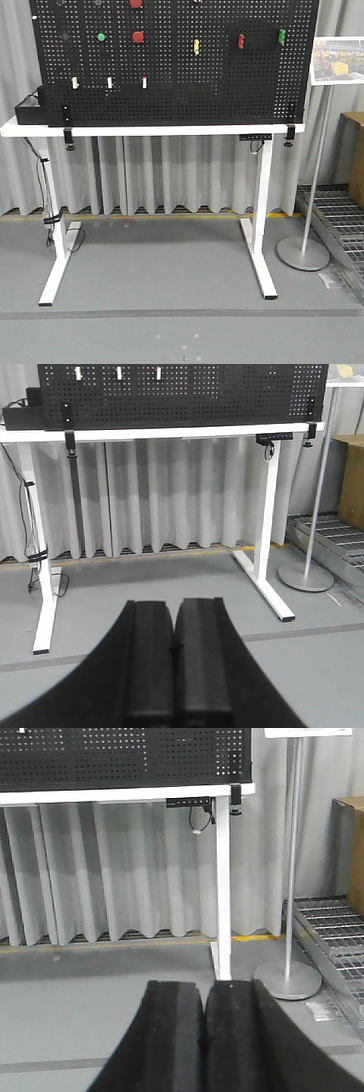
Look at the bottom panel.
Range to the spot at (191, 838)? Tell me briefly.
The camera is separated from the spot at (191, 838) by 2.0m.
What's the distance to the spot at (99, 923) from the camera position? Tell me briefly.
Relative to the camera, the spot at (99, 923) sits at a depth of 2.2m.
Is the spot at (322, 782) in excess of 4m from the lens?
no
